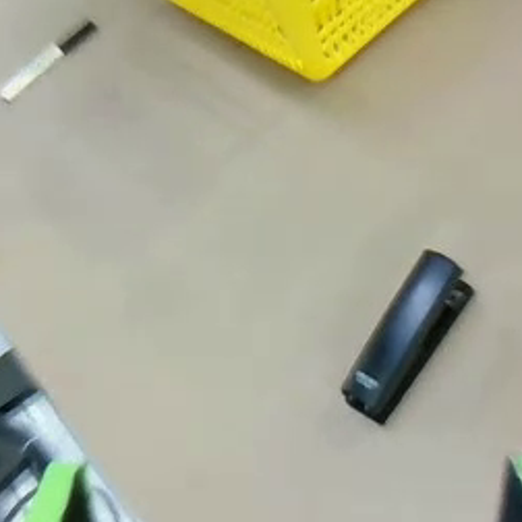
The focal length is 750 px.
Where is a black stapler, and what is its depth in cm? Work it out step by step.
Pixel: (436, 295)
Endpoints: (358, 408), (454, 263)
Apparent size = sqrt((454 - 358)**2 + (408 - 263)**2) = 174 px
Physical size ~ 11.5 cm
Depth = focal length * physical size / apparent size = 750 * 11.5 / 174 = 49.6 cm
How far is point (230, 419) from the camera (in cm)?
53.8
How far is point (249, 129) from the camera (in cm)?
67.9
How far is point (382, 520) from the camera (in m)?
0.47
